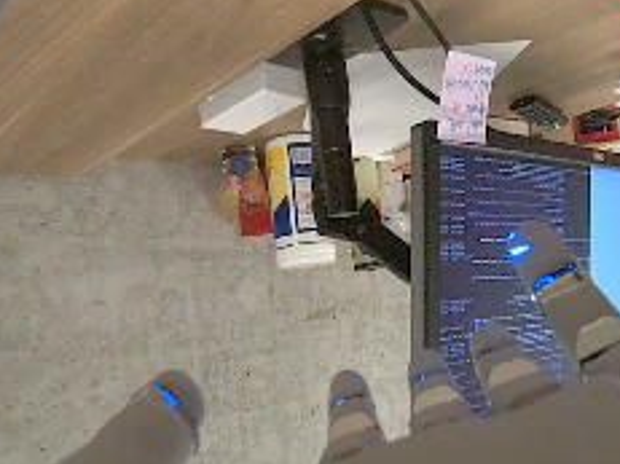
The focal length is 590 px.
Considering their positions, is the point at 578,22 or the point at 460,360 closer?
the point at 460,360

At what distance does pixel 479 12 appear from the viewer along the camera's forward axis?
69.5 centimetres

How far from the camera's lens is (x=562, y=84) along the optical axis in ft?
3.22

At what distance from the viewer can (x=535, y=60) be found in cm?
85.9

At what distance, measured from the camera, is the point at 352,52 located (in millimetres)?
712

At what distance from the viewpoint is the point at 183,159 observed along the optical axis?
1.15m

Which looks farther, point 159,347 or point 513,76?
point 159,347

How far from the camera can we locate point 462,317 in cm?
60.2

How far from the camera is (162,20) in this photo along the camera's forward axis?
21.27 inches

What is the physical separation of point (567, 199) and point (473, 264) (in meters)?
0.20

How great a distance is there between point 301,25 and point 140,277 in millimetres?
630

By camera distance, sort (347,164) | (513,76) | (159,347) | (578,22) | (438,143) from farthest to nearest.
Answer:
1. (159,347)
2. (513,76)
3. (578,22)
4. (347,164)
5. (438,143)

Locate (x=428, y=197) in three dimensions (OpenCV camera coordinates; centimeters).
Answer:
(11.5, -2.9, 57.6)

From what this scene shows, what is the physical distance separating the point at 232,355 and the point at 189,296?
0.461 feet

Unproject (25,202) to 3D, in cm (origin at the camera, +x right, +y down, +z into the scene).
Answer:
(-45.5, -4.0, 96.7)

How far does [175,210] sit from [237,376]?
322 millimetres

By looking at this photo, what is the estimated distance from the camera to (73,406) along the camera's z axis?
949 mm

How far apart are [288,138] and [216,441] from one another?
53.6 centimetres

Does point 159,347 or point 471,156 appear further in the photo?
point 159,347

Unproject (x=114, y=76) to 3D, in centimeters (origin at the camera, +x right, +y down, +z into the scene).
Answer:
(-20.6, -14.9, 64.4)

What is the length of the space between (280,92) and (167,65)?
15.0 cm

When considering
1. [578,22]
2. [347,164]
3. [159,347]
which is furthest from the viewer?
[159,347]

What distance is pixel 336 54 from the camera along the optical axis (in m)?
0.66
